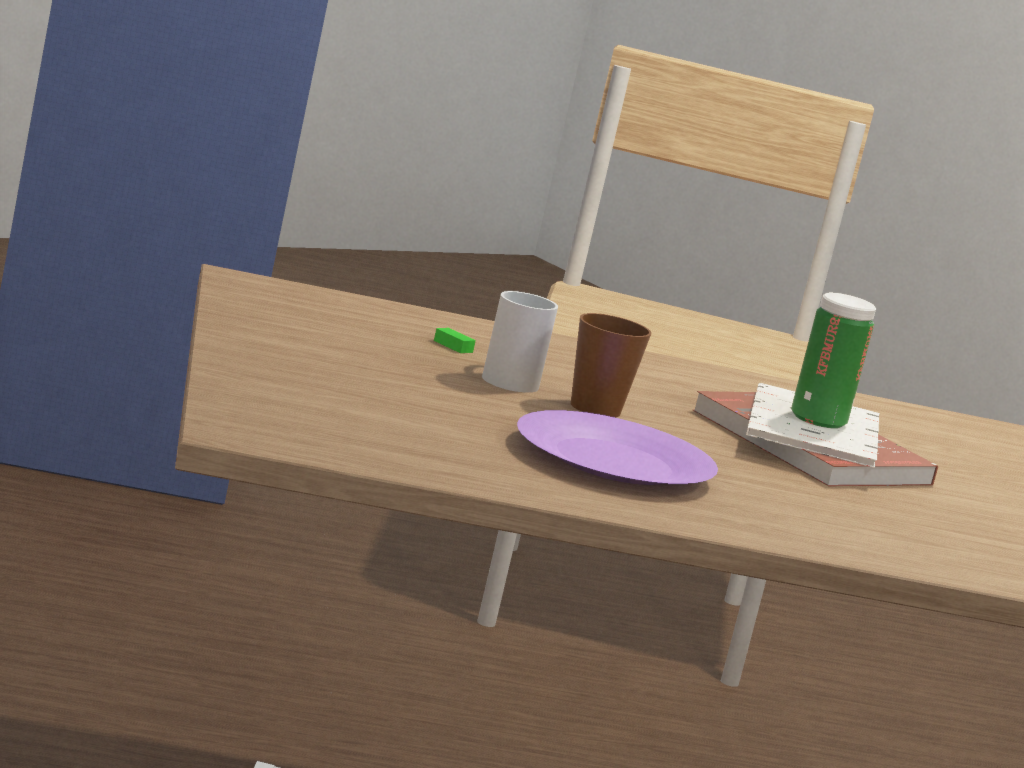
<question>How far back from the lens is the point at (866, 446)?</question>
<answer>3.13 m</answer>
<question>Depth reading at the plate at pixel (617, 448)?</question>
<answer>3.00 m</answer>
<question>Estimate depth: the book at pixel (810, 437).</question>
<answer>3.11 m</answer>
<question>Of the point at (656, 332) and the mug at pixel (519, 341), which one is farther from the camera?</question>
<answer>the point at (656, 332)</answer>
